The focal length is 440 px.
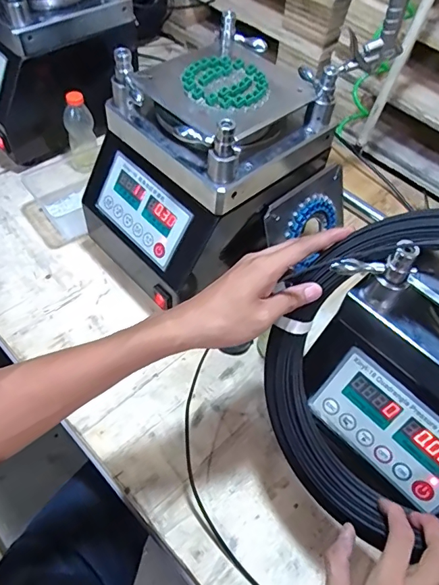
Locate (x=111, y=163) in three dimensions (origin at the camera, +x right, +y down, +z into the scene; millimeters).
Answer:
(-147, -175, 597)

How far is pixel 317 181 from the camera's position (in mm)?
632

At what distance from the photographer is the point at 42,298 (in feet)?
2.194

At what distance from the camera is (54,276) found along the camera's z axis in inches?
27.16

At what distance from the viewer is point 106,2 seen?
0.737m

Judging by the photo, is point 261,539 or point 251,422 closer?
point 261,539

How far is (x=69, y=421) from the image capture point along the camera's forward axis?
21.87 inches

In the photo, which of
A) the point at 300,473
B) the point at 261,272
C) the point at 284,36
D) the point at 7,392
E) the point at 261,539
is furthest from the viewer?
the point at 284,36

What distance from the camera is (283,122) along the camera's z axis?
21.63 inches

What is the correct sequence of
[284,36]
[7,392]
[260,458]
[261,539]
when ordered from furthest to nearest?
[284,36] > [260,458] > [261,539] > [7,392]

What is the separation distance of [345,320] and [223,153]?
0.215 m

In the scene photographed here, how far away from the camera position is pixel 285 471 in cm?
54.2

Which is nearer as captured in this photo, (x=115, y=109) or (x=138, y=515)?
(x=138, y=515)

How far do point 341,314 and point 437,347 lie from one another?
0.305 ft

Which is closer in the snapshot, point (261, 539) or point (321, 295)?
point (321, 295)

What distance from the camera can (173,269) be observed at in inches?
22.64

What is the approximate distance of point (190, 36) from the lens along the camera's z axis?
1298 millimetres

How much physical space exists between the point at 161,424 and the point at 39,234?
0.392 meters

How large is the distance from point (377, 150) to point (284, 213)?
1.719ft

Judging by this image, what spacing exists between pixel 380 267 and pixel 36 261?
1.770 feet

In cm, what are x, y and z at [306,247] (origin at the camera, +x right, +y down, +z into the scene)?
(7.7, -4.0, 39.1)

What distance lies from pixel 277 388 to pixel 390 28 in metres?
0.545

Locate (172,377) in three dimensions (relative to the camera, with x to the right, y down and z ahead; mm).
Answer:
(-65, 117, 607)
